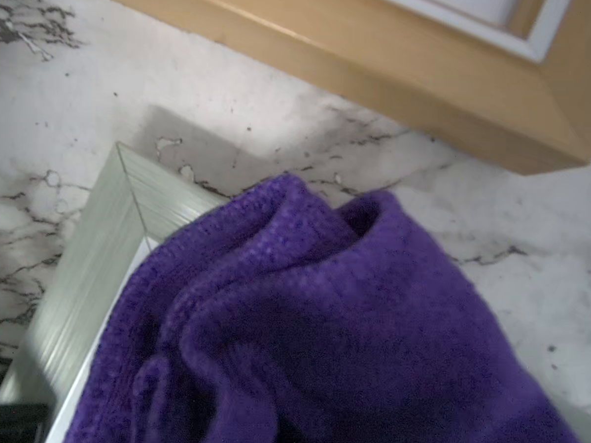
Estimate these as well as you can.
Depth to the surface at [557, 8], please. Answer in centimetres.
Around 9.3 centimetres
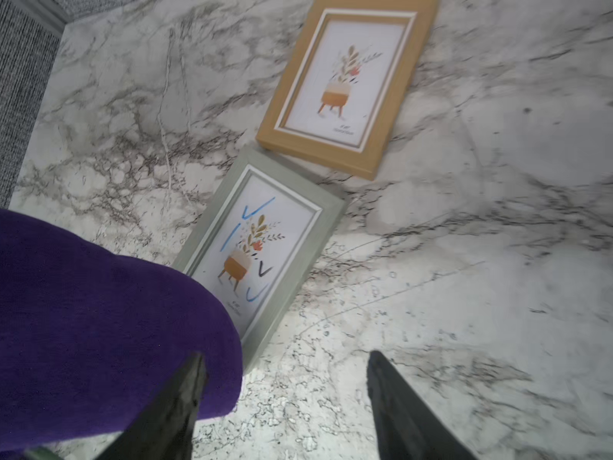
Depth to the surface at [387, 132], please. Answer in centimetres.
Around 26.2 centimetres
